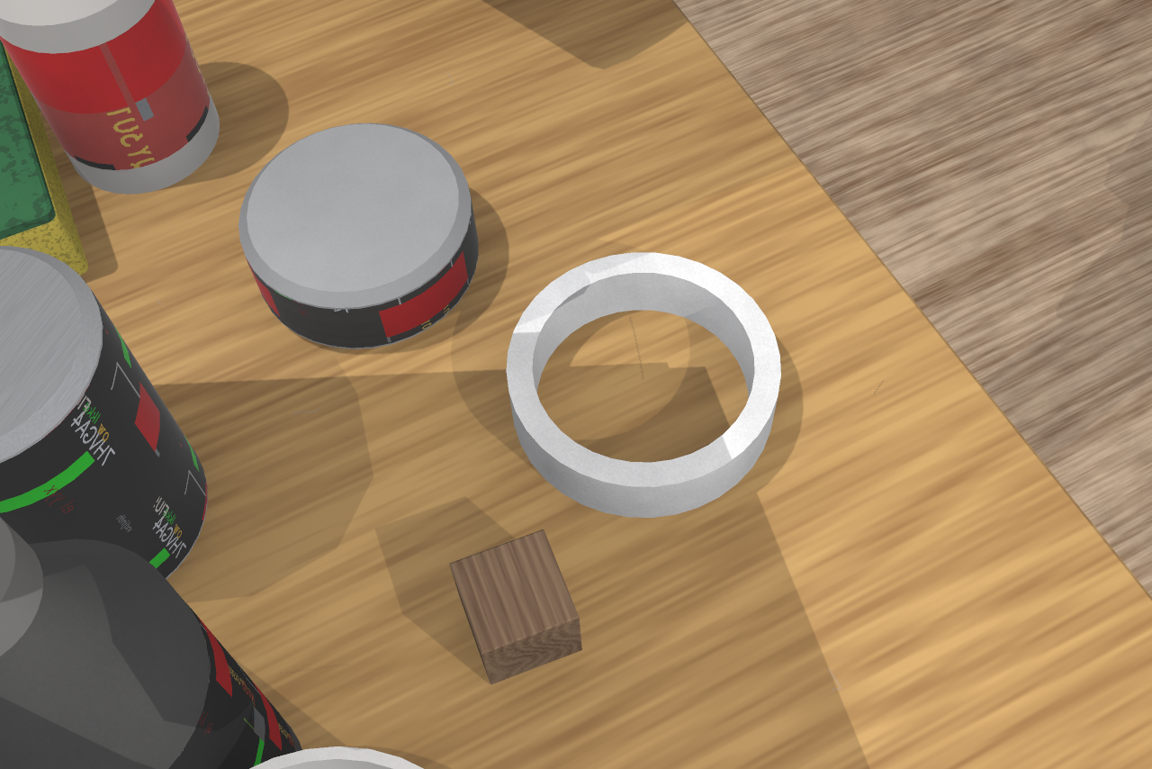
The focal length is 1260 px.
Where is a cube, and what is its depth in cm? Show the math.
Position in the image: (517, 606)
Edges: (496, 547), (540, 666)
Span in pixels = sqrt((540 - 496)^2 + (666 - 547)^2) = 127 px
Actual span ≈ 4.1 cm
Distance = focal length * actual span / span in pixels = 1260 * 4.1 / 127 = 40.7 cm
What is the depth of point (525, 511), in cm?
43.1
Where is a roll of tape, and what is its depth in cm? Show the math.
Position in the image: (649, 293)
Edges: (508, 384), (778, 384)
Span in pixels = 778 - 508 = 270 px
Actual span ≈ 9.2 cm
Distance = focal length * actual span / span in pixels = 1260 * 9.2 / 270 = 42.9 cm
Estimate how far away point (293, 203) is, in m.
0.46
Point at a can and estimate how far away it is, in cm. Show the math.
Position in the image: (360, 235)
Edges: (245, 259), (472, 213)
Span in pixels = sqrt((472 - 245)^2 + (259 - 213)^2) = 232 px
Actual span ≈ 8.2 cm
Distance = focal length * actual span / span in pixels = 1260 * 8.2 / 232 = 44.5 cm
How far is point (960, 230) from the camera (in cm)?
153.7
